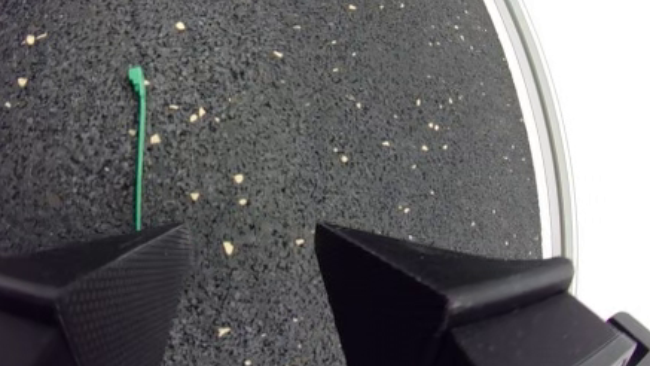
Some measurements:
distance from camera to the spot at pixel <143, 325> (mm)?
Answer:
77mm.
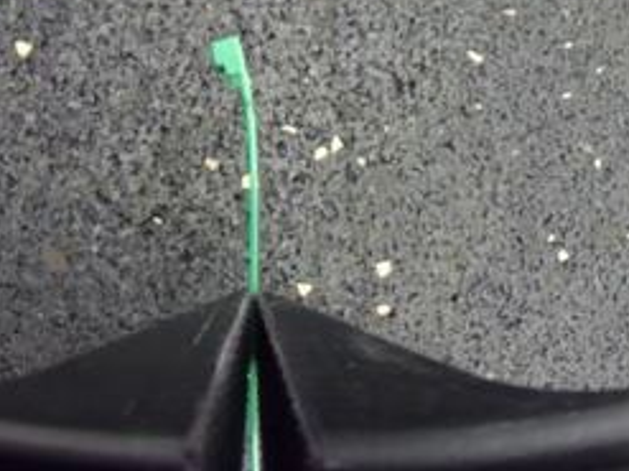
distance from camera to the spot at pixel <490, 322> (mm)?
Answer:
165mm.
